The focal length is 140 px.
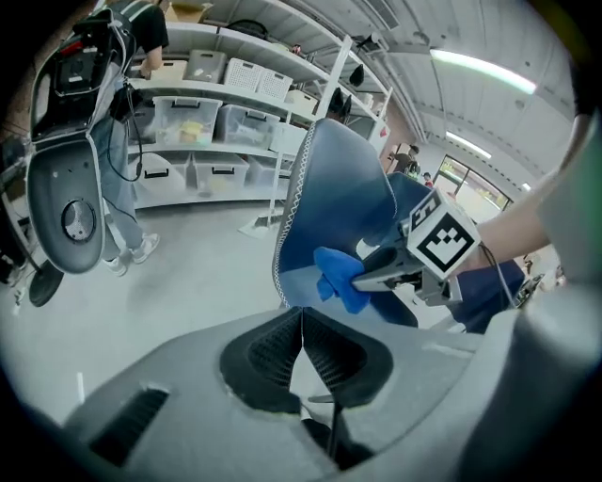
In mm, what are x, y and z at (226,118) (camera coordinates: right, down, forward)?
(-531, -855, 753)

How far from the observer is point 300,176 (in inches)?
8.13

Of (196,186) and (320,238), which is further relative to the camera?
(196,186)

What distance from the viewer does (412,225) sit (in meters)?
0.158

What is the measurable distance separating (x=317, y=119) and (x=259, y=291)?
151.1cm

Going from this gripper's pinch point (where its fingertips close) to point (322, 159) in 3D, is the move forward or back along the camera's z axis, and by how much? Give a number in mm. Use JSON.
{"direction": "forward", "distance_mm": 145}

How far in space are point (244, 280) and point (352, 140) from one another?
82.6 cm

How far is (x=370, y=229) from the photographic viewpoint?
1.613 feet

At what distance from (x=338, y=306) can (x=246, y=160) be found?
1.389 metres

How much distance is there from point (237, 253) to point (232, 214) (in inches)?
18.96

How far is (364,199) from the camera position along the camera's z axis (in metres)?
0.389

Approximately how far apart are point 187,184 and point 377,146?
100.70 inches

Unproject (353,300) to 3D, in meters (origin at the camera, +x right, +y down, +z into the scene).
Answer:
(0.094, 0.113, 0.237)

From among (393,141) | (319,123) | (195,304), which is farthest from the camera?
(393,141)

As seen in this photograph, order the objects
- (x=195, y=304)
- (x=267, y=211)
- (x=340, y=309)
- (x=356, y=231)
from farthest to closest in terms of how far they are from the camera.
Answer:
1. (x=267, y=211)
2. (x=195, y=304)
3. (x=356, y=231)
4. (x=340, y=309)

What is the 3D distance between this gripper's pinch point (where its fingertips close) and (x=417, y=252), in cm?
12.6

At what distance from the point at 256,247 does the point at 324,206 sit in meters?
0.807

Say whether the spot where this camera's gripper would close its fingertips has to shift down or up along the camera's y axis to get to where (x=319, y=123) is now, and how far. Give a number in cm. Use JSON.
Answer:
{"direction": "up", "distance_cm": 28.6}

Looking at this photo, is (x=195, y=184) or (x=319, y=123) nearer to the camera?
(x=319, y=123)

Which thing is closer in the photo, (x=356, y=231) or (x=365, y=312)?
(x=365, y=312)

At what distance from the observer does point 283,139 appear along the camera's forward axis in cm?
102.9

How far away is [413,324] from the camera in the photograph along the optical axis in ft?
1.174

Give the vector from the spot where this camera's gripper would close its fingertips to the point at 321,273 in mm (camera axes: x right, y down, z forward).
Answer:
(51, 50, 304)

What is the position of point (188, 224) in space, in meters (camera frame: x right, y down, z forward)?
(-0.876, -0.111, 0.932)

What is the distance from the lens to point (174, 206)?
1012mm

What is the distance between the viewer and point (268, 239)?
1.110 m

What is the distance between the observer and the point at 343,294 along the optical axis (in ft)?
0.781
